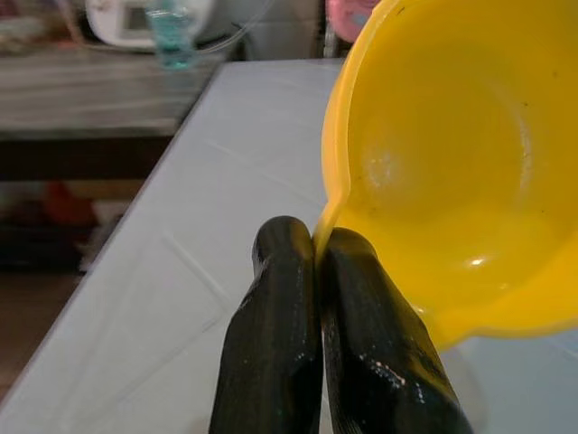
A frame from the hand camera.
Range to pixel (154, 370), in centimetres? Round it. 18 centimetres
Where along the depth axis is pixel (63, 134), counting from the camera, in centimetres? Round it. 47 centimetres
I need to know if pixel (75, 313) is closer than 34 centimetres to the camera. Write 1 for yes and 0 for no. 1
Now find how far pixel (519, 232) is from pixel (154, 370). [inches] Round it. 7 inches
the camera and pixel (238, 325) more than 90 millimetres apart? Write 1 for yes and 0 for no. 0
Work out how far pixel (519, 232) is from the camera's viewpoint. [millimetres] 144 millimetres
